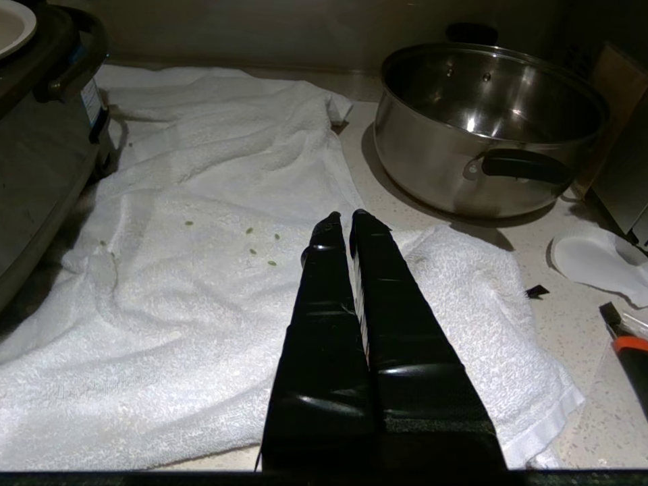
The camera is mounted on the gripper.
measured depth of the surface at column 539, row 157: 14.6 in
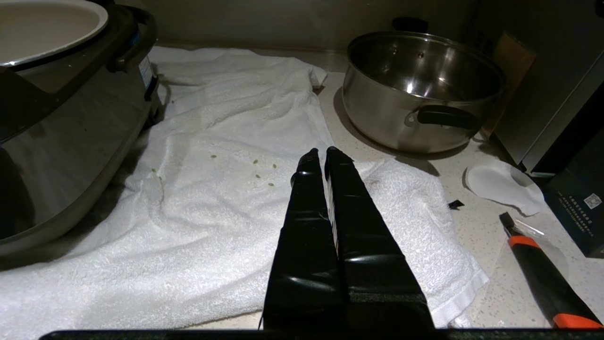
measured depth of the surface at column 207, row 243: 13.3 in
